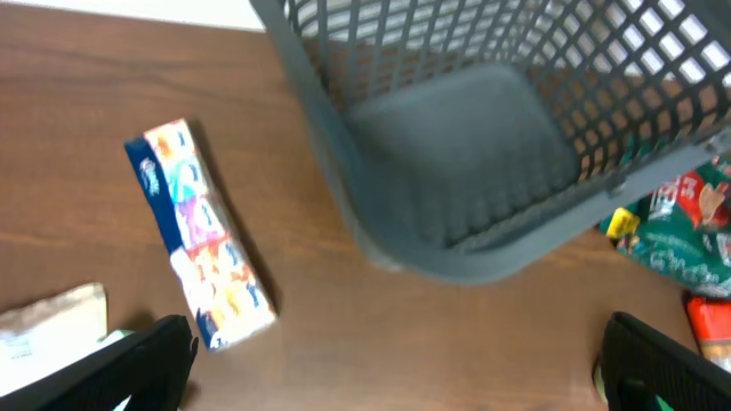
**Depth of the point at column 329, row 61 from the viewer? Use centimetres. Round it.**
41 centimetres.

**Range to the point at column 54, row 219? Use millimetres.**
447 millimetres.

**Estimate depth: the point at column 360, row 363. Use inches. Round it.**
18 inches.

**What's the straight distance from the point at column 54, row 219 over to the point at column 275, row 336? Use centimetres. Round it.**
31 centimetres.

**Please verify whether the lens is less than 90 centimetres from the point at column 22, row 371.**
Yep.

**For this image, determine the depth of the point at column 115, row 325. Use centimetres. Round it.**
42 centimetres.

